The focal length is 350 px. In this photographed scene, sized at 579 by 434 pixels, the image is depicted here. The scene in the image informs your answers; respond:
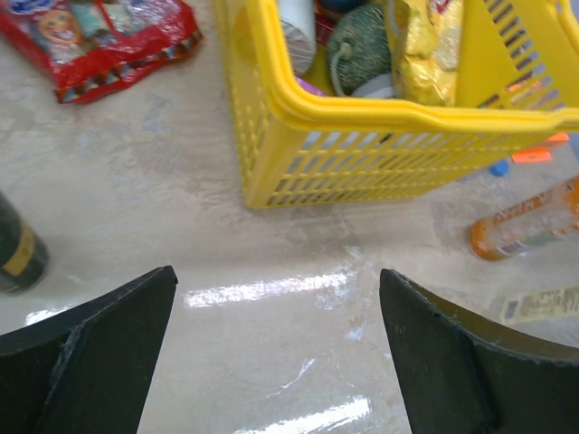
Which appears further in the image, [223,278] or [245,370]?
[223,278]

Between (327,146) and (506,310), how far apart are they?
0.355m

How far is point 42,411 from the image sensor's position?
0.070m

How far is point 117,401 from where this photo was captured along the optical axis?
100 mm

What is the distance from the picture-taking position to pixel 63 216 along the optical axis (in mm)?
355

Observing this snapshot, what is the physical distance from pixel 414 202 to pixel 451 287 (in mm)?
127

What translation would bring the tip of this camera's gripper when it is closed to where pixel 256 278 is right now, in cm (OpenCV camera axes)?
(-3.5, 4.1, 24.7)

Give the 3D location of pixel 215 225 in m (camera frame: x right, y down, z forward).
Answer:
(-0.091, 0.006, 0.402)

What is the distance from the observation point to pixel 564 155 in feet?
2.176

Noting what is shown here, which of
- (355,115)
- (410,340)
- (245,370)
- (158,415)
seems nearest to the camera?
(410,340)

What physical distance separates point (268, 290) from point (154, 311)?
0.893ft

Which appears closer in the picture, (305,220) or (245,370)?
(245,370)

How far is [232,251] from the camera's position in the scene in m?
0.397

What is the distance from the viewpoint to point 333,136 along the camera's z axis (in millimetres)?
258

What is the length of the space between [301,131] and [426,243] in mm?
323

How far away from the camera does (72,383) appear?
0.261ft

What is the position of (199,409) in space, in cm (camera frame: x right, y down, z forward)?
(-9.1, 18.0, 33.3)

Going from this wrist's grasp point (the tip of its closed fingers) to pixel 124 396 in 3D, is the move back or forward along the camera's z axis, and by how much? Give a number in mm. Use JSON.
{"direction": "back", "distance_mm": 44}

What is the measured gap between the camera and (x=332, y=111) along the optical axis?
19.6 cm

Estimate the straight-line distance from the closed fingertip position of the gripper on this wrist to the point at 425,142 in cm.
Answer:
20.7

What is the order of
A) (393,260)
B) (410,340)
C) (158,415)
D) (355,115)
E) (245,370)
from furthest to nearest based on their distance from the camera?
(393,260) → (245,370) → (158,415) → (355,115) → (410,340)

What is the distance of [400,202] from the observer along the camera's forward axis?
497 mm

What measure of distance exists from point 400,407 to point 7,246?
1.331 feet

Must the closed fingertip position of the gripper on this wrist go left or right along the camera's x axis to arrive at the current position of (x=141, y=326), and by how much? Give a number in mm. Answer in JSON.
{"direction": "left", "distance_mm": 43}

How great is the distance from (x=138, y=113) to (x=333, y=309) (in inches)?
12.94

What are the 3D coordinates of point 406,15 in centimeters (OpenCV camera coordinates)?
(10.8, -19.9, 34.0)

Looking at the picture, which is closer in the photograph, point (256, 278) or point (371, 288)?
point (256, 278)
